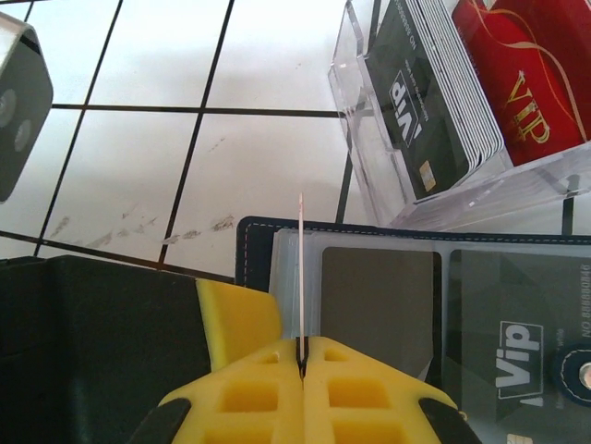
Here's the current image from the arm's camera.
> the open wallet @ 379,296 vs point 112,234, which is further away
point 112,234
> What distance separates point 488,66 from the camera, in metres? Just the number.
0.16
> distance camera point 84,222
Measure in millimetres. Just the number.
237
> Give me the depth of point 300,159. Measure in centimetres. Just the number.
20
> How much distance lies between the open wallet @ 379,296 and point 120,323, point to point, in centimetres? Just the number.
9
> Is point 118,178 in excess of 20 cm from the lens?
yep
